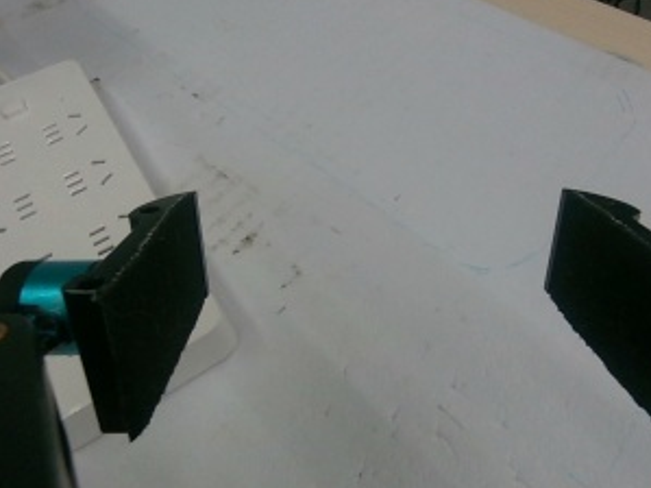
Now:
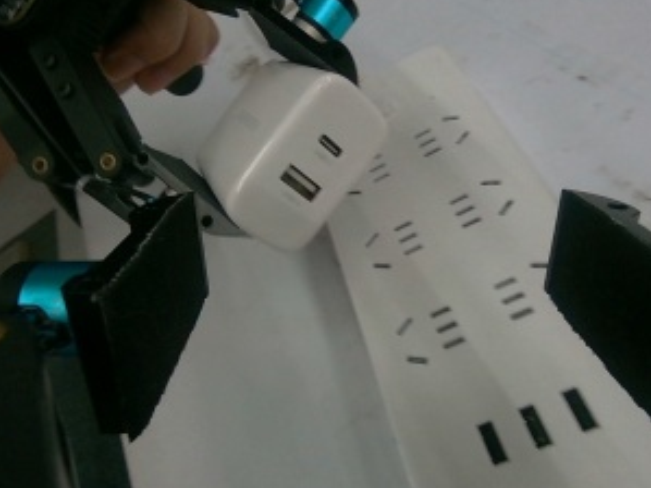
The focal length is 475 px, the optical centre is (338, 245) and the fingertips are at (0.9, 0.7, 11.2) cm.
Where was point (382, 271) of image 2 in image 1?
out of view
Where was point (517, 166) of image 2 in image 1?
[119, 150]
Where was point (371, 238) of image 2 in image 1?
out of view
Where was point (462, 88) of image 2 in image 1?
[87, 93]
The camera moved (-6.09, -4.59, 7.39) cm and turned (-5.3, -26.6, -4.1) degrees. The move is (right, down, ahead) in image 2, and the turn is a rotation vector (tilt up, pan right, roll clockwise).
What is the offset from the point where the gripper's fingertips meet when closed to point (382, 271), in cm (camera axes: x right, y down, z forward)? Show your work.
Same point in image 1: out of view, so can't triangulate
Estimated depth ≈ 19.3 cm
Right of the camera = (x - centre x) × depth / focal length = (382 - 338) × 19.3 / 475 = 1.8 cm
Down from the camera = (y - centre y) × depth / focal length = (271 - 245) × 19.3 / 475 = 1.1 cm
From the fingertips = (right, down, depth) - fingertips = (1.8, 1.1, 19.3) - (0.9, 0.7, 11.2) = (0.9, 0.4, 8.1) cm
Between the fingers? no
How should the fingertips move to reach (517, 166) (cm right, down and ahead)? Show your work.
Same point in image 1: (119, 150)
Lens distortion: small
Corrected for the turn = (119, 150) rotated by (5.3, 26.6, 4.1) degrees = (359, 107)
Disparity in x = 359 - 517 = -158 px
Pixels from centre = 359 - 338 = 21 px
Depth = (focal length × move right - pixels from centre × move ahead) / disparity = (475 × (-6.09) - 21 × 7.39) / (-158) = (-2892.75 - 155.19) / (-158) = -3047.94 / (-158) = 19.3 cm
Right of the camera = (x - centre x) × depth / focal length = (517 - 338) × 19.3 / 475 = 7.3 cm
Down from the camera = (y - centre y) × depth / focal length = (166 - 245) × 19.3 / 475 = -3.2 cm
From the fingertips = (right, down, depth) - fingertips = (7.3, -3.2, 19.3) - (0.9, 0.7, 11.2) = (6.4, -3.9, 8.1) cm
Between the fingers? no
